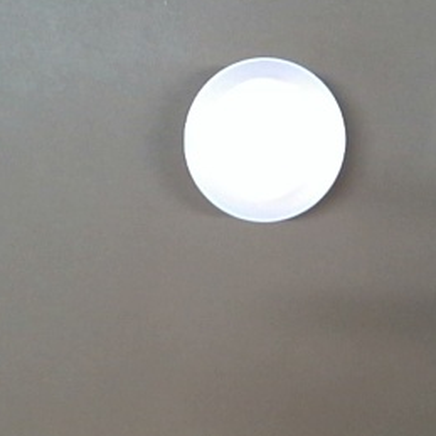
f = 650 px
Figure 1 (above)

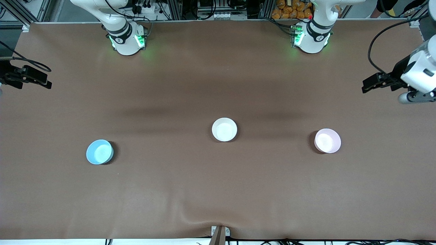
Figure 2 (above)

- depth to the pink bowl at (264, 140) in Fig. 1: 20.4 inches
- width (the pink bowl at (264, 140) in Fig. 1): 4.9 inches
